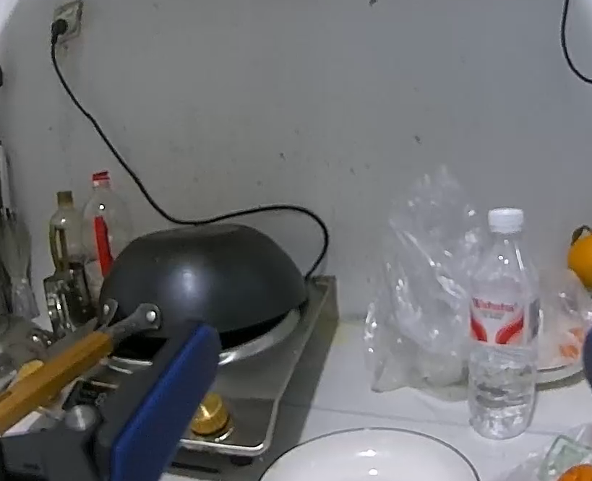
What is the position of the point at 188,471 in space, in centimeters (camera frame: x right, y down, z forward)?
(-11.8, 22.8, 39.0)

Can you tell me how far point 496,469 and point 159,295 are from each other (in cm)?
39.9

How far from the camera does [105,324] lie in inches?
18.93

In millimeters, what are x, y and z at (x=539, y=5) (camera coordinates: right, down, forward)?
(383, -387, 566)

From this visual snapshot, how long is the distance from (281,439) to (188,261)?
0.758 ft

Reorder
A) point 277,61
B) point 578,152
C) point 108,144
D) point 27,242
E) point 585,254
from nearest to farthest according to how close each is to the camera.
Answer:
point 585,254
point 578,152
point 277,61
point 108,144
point 27,242

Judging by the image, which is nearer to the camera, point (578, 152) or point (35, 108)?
point (578, 152)

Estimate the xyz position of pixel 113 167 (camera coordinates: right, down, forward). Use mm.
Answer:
(-376, -137, 835)

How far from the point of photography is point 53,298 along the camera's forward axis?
0.69 m

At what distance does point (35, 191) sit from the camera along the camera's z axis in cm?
91.1

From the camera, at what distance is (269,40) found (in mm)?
703

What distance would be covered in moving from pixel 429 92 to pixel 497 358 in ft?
1.49

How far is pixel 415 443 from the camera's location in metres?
0.36

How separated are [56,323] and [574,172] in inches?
36.19

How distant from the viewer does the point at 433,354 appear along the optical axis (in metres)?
0.47

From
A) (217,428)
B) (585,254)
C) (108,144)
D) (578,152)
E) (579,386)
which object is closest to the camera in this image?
(217,428)

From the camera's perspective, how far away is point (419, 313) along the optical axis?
456 mm

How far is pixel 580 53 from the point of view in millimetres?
563

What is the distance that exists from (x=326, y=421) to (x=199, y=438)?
167 mm

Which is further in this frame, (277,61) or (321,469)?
(277,61)

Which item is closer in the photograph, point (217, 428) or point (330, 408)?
point (217, 428)

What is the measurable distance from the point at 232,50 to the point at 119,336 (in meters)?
0.51

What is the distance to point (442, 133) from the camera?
657 mm
